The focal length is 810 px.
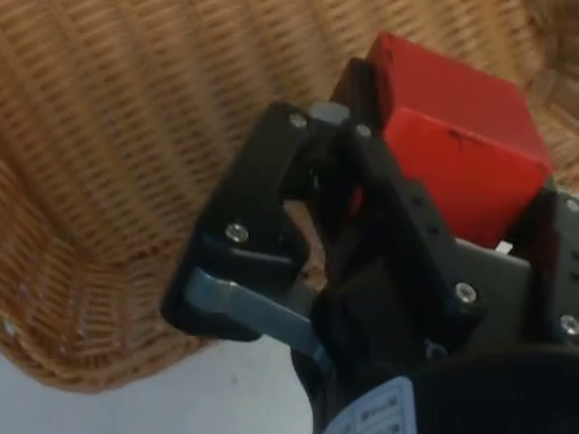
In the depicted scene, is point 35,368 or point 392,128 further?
point 35,368

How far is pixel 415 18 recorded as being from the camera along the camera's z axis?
360mm

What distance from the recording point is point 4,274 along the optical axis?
1.166 feet

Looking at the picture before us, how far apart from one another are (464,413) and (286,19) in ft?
0.89

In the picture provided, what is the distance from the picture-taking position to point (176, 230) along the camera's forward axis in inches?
15.52

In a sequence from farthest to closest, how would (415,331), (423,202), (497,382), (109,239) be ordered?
1. (109,239)
2. (423,202)
3. (415,331)
4. (497,382)

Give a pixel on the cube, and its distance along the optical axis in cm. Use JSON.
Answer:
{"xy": [462, 141], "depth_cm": 20.1}

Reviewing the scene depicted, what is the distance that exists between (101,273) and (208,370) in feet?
0.28

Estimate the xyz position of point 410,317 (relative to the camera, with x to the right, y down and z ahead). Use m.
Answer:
(0.022, 0.018, 0.144)

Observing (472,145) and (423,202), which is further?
(472,145)

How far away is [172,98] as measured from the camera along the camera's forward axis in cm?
36.6

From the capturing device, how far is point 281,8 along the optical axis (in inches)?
13.91

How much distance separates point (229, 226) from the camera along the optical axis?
0.504 ft

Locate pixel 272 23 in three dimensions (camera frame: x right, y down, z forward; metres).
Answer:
(-0.007, -0.083, 0.357)

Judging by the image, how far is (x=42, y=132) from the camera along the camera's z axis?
0.37 m

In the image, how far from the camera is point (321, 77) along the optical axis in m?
0.37

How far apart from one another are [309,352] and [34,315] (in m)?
0.24

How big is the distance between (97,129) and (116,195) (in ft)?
0.11
